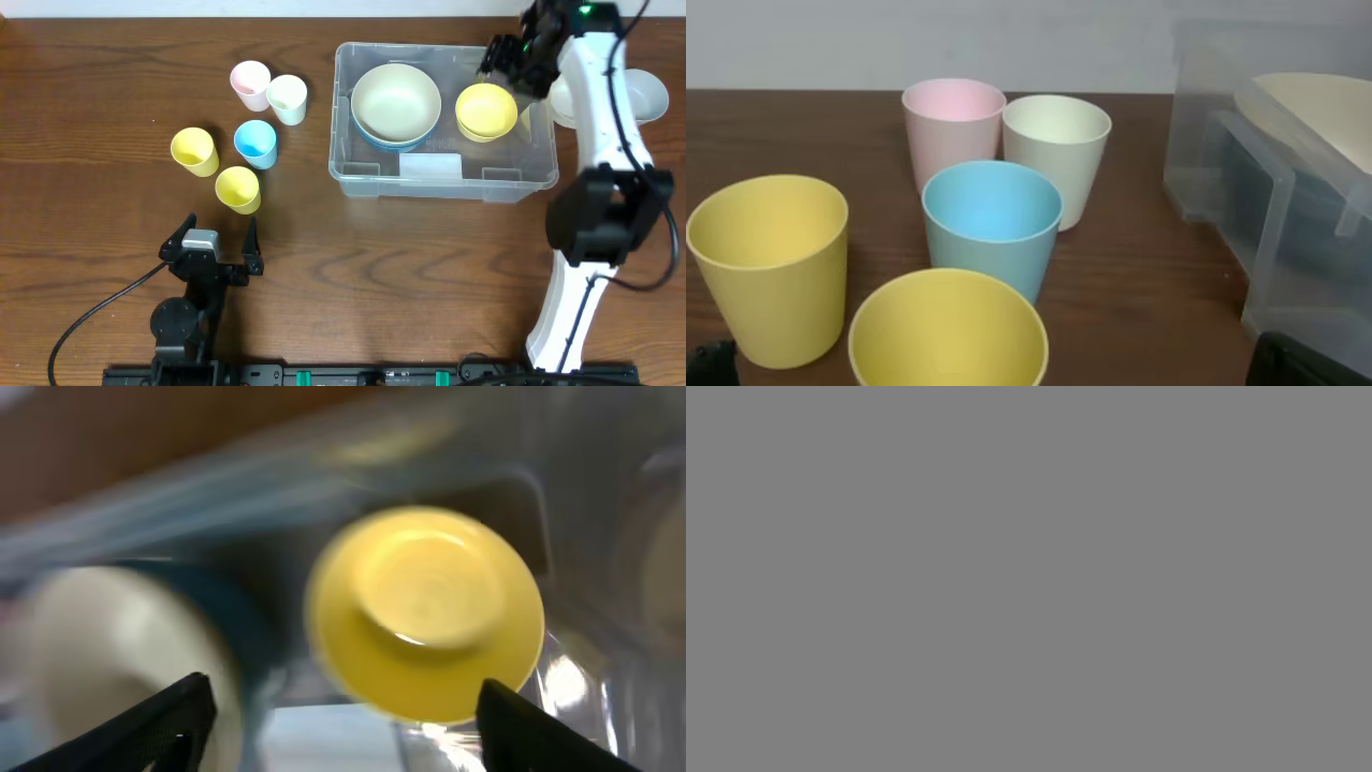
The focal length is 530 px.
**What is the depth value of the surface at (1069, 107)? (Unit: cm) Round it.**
40 centimetres

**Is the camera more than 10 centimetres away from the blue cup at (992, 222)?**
yep

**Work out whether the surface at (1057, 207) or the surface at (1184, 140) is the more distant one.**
the surface at (1184, 140)

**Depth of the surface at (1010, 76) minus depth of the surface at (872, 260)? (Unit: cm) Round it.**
23 centimetres

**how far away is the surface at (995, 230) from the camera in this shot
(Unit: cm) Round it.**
33 centimetres

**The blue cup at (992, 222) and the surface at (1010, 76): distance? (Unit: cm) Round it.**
30 centimetres

